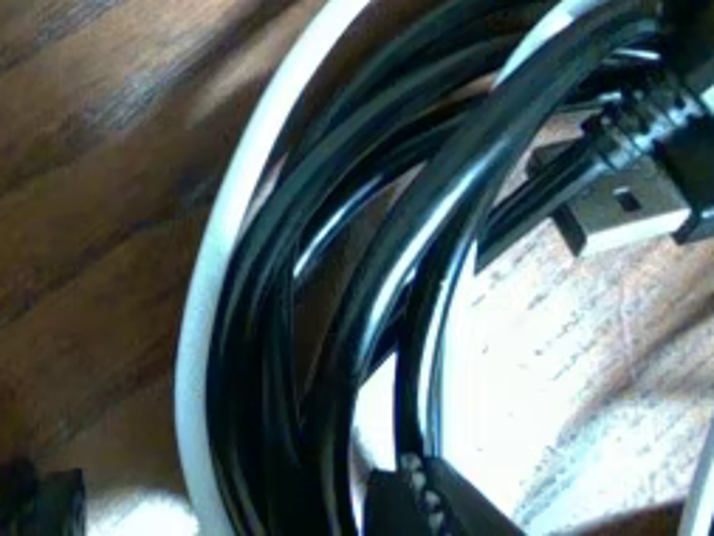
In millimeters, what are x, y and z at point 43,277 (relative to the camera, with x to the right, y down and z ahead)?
(-31, 1, 88)

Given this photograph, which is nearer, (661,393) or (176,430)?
(176,430)

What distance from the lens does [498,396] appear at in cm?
12.0

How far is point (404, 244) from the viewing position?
0.092 metres

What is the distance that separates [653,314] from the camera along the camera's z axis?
0.422ft

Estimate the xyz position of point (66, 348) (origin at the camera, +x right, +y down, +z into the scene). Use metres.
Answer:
(-0.030, 0.008, 0.092)

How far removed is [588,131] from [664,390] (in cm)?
5.0

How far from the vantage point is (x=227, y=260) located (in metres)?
0.089

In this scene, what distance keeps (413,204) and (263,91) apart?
0.019 m

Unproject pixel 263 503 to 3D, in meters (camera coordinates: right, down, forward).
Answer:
(-0.010, 0.025, 0.099)

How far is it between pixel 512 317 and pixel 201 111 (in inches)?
1.91

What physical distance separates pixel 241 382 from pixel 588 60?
0.047 metres

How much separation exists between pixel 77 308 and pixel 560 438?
0.068m

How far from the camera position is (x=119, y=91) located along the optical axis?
87mm

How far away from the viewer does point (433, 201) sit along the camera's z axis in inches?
3.62

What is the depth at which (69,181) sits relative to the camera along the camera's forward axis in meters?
0.087

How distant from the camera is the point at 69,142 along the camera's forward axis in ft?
0.281

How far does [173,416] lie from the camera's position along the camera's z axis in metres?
0.100

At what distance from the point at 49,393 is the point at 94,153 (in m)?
0.025

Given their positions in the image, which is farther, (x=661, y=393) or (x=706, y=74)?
(x=661, y=393)

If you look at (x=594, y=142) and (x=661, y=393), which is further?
(x=661, y=393)
